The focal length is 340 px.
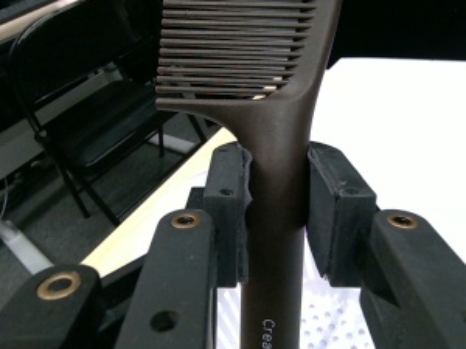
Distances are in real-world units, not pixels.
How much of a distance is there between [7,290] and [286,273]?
1.483 meters

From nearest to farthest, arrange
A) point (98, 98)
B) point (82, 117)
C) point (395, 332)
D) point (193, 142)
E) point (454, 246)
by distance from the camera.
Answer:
1. point (395, 332)
2. point (454, 246)
3. point (82, 117)
4. point (98, 98)
5. point (193, 142)

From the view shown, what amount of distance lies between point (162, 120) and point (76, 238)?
64.7cm

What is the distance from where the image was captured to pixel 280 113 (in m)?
0.095

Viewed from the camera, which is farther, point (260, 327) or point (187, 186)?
point (187, 186)

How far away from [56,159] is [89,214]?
49.8 cm

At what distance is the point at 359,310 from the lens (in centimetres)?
21.5

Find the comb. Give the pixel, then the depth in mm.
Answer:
(265, 101), 95 mm

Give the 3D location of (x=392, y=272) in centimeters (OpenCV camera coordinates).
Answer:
(3.0, 1.9, 6.3)

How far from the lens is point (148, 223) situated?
37.0cm

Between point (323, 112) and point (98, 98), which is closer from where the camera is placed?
point (323, 112)

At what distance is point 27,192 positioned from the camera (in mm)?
1715

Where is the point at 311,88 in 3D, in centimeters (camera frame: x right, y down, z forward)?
(2.3, -2.5, 9.5)

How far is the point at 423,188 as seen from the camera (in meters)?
0.276

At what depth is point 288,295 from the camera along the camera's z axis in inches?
4.09

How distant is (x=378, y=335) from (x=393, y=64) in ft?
1.475

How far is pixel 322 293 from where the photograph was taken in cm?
23.1

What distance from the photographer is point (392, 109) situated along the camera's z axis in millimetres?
368
